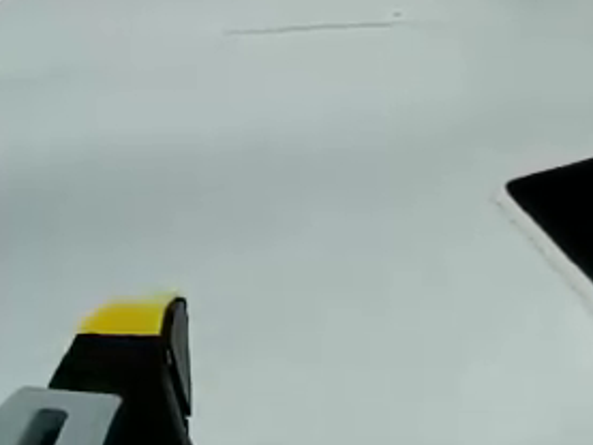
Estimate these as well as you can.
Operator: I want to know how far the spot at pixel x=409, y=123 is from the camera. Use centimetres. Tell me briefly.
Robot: 38.6 cm, roughly.
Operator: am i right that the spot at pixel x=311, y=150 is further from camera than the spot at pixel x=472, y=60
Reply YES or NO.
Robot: NO
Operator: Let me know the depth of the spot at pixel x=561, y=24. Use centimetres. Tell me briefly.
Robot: 63.6 cm or so.
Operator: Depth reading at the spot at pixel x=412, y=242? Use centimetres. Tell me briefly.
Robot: Close to 28.3 cm.
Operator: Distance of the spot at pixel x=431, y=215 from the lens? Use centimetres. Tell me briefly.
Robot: Its depth is about 30.0 cm.
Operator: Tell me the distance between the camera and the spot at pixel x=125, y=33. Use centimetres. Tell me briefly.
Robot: 55.0 cm from the camera.
